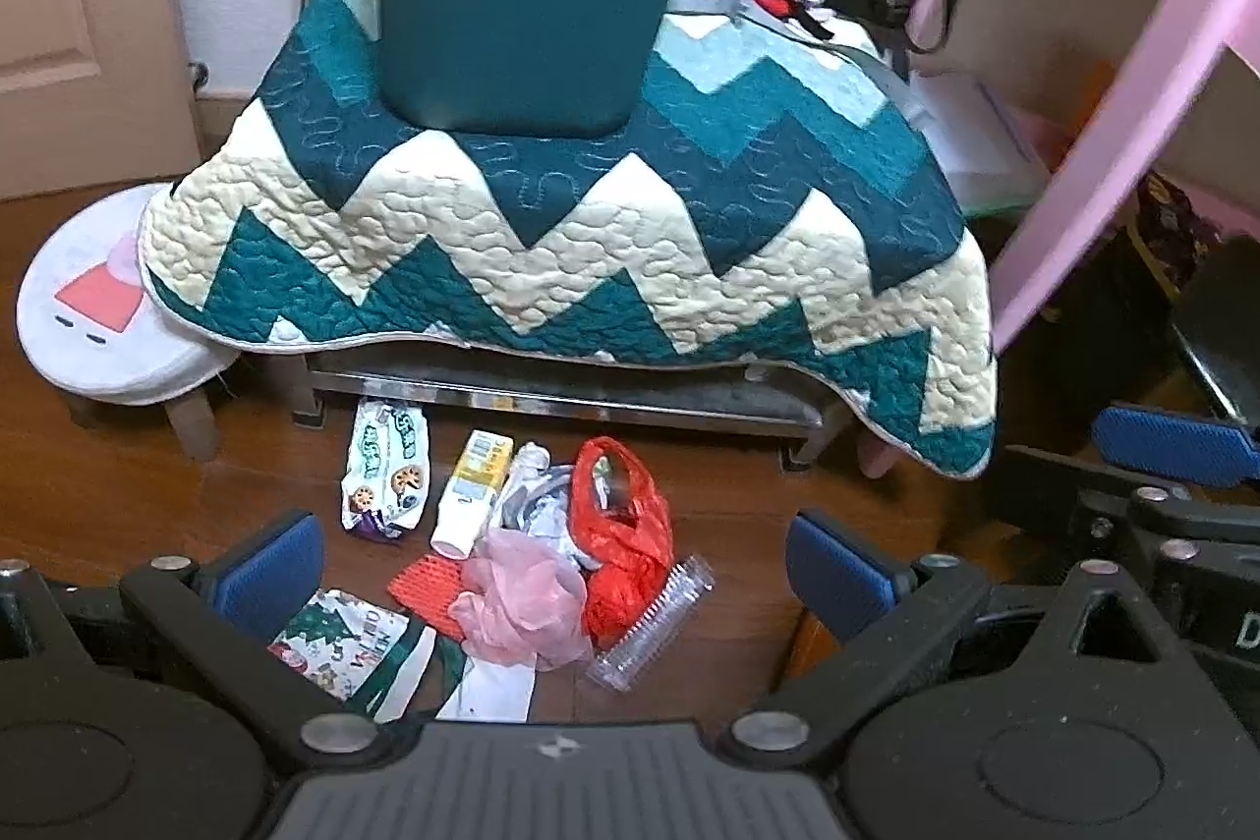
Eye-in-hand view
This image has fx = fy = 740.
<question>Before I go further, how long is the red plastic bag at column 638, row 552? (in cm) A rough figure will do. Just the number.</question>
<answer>18</answer>
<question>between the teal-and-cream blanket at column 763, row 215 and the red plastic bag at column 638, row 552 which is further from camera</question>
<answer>red plastic bag</answer>
